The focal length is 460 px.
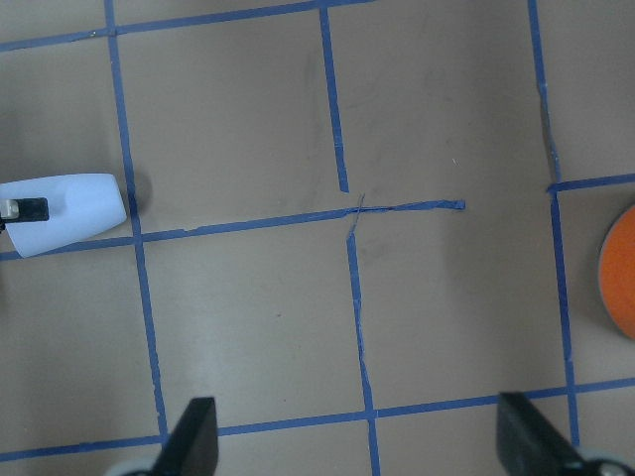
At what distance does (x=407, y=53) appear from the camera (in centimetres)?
52.2

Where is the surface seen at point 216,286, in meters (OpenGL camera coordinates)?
(-0.119, -0.054, -0.536)

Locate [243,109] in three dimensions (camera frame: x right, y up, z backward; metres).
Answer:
(-0.086, 0.148, -0.526)

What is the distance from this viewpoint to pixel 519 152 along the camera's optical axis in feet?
1.731

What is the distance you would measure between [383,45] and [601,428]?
1.700 feet

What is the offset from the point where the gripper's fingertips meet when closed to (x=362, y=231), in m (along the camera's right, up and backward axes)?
(0.038, 0.067, -0.372)

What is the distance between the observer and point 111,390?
0.543 metres

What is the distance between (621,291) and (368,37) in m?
0.401

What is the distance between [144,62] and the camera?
0.523 metres

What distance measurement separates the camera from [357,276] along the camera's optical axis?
535mm

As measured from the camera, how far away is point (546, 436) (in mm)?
117

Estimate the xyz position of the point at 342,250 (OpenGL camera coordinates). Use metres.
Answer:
(0.028, -0.012, -0.534)

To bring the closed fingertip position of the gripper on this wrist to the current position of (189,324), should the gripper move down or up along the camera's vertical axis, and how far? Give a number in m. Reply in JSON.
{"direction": "down", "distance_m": 0.042}

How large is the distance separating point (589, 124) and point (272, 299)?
0.417 m

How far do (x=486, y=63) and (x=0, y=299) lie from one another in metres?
0.625

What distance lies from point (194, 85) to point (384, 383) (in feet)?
1.339

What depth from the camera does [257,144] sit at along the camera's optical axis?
52.8cm

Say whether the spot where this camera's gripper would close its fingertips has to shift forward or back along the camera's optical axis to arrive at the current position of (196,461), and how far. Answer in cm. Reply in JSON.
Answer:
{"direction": "back", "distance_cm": 3.7}

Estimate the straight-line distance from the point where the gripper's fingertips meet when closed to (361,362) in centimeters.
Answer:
39.2

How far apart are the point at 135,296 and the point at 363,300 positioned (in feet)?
0.872

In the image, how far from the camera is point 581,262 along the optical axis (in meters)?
0.534

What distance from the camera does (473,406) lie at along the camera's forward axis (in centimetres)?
54.3
